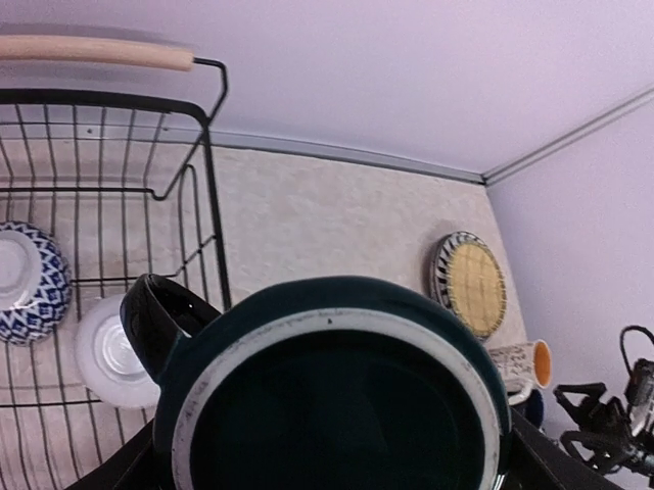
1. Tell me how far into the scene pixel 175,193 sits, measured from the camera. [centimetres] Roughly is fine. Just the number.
40
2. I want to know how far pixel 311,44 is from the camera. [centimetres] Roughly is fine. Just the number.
35
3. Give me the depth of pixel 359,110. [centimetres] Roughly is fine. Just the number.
51
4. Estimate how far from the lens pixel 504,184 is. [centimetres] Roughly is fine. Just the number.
87
